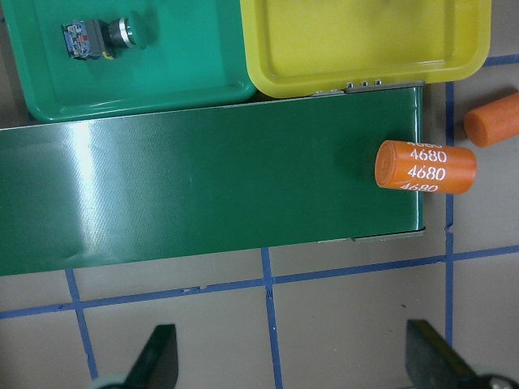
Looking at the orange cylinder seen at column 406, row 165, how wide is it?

4.5cm

